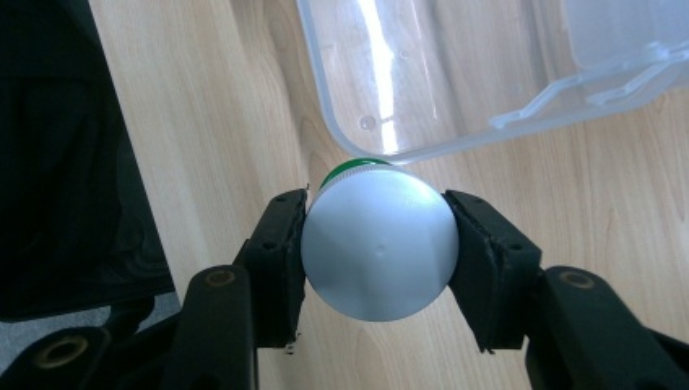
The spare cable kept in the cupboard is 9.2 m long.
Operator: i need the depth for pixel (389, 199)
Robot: 8.6 cm
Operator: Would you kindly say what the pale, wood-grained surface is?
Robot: It is a tabletop.
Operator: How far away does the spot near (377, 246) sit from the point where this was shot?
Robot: 8.7 cm
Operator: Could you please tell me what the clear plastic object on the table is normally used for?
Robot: Storing or carrying things
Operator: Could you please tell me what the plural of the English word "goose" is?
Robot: The plural of "goose" is "geese".
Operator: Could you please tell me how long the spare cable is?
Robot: 9.2 m
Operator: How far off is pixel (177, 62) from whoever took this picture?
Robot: 26.8 cm
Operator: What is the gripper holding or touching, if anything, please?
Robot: A round container with a silver lid
